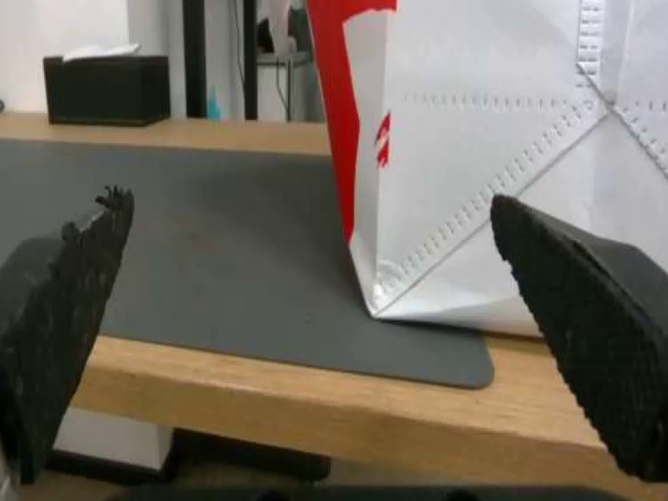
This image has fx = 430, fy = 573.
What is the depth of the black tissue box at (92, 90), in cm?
79.0
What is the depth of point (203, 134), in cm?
73.5
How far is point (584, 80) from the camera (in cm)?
21.4
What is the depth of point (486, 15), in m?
0.223
